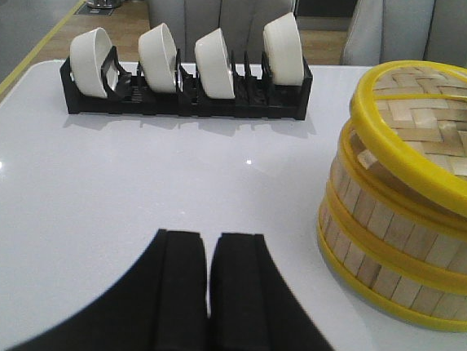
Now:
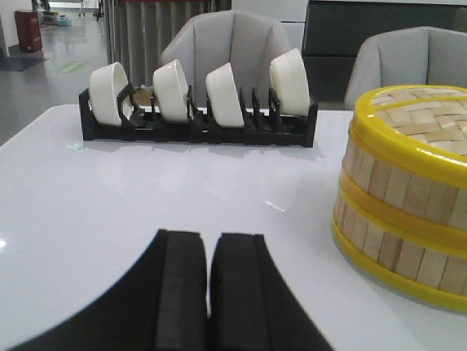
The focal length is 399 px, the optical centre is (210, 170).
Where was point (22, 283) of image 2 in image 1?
[20, 302]
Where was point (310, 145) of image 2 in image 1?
[303, 118]
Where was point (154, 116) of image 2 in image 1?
[140, 80]
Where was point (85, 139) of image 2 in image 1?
[70, 112]
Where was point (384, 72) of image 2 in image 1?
[386, 14]
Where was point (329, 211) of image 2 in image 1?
[316, 206]
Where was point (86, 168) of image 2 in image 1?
[74, 152]
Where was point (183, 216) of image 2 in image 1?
[173, 215]
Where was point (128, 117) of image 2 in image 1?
[113, 87]
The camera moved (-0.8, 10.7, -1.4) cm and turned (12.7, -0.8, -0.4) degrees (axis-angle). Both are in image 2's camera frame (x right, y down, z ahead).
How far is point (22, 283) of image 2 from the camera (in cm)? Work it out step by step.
Match in image 1: (20, 302)
Lens distortion: small
Without the rotation = (20, 302) rotated by (-12.7, 0.8, 0.4) degrees = (6, 407)
Disparity in y = 407 − 283 = 124 px
Pixels from centre = 407 − 170 = 237 px
Depth = (focal length × move down − pixels from centre × move ahead) ÷ disparity = (399 × 10.7 − 237 × (-1.4)) ÷ 124 = (4269.3 − (-331.8)) ÷ 124 = 4601.1 ÷ 124 = 37.1 cm
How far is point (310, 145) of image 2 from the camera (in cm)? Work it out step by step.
Match in image 1: (303, 118)
Lens distortion: small
Without the rotation = (303, 118) rotated by (-12.7, 0.8, 0.4) degrees = (309, 207)
Disparity in y = 207 − 145 = 62 px
Pixels from centre = 207 − 170 = 37 px
Depth = (focal length × move down − pixels from centre × move ahead) ÷ disparity = (399 × 10.7 − 37 × (-1.4)) ÷ 62 = (4269.3 − (-51.8)) ÷ 62 = 4321.1 ÷ 62 = 69.7 cm
